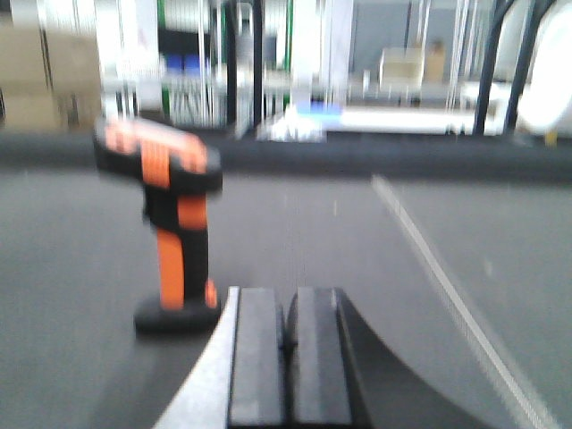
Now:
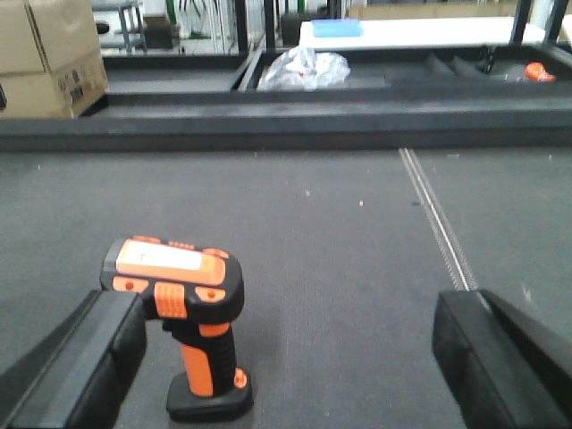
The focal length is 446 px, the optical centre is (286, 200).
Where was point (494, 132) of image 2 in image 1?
[457, 167]
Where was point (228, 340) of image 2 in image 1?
[202, 241]
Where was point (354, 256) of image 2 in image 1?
[327, 239]
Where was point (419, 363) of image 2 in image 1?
[385, 307]
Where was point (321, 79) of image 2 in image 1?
hidden
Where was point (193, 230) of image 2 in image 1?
hidden
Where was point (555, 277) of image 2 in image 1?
[513, 258]
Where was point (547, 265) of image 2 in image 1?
[506, 252]
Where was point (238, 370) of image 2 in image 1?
[209, 288]
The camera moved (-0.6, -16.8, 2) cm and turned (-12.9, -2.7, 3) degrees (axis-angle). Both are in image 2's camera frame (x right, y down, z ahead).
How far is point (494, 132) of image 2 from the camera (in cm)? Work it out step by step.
In image 1: (457, 167)
Lens distortion: small
Without the rotation = (457, 167) rotated by (12.9, 2.7, -3) degrees = (485, 50)
Shift in y = 50 - 132 = -82 px
Pixels from centre = 50 - 200 = -150 px
Depth = (focal length * move down - pixels from centre * move ahead) / shift = (446 * (-16.8) - (-150) * 2) / (-82) = (-7492.8 - (-300)) / (-82) = -7192.8 / (-82) = 87.7 cm
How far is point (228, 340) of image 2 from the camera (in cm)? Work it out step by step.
In image 1: (202, 241)
Lens distortion: small
Without the rotation = (202, 241) rotated by (12.9, 2.7, -3) degrees = (223, 144)
Shift in y = 144 - 340 = -196 px
Pixels from centre = 144 - 200 = -56 px
Depth = (focal length * move down - pixels from centre * move ahead) / shift = (446 * (-16.8) - (-56) * 2) / (-196) = (-7492.8 - (-112)) / (-196) = -7380.8 / (-196) = 37.7 cm
